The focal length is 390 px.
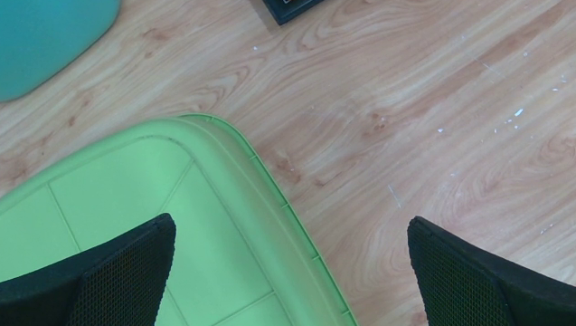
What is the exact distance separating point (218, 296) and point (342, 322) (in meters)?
0.105

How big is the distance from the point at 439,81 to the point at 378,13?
8.5 cm

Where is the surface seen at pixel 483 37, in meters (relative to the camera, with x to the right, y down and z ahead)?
(0.176, -0.113, 0.351)

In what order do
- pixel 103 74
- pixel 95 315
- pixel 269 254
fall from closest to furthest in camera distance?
1. pixel 95 315
2. pixel 269 254
3. pixel 103 74

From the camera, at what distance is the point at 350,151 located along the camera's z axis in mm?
345

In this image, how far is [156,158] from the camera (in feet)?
0.907

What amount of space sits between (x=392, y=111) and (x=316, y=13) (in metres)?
0.117

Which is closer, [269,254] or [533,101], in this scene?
[269,254]

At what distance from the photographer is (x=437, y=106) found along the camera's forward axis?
0.345 metres

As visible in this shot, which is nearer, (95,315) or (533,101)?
(95,315)

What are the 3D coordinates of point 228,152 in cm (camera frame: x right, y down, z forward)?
(-4.4, -0.8, 29.2)

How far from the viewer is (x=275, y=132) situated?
35.3cm

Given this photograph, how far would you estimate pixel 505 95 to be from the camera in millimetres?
342

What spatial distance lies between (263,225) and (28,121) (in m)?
0.266

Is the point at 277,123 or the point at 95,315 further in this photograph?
the point at 277,123

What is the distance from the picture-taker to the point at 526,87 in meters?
0.341

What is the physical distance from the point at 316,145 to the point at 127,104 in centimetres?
18.1

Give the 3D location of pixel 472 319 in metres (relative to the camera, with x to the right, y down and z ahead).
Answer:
(0.046, 0.039, 0.095)

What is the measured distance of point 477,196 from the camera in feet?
1.087

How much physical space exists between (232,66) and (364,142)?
0.460 ft

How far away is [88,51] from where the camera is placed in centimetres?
37.9

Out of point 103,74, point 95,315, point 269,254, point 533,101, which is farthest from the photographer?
point 103,74

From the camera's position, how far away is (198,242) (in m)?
0.266
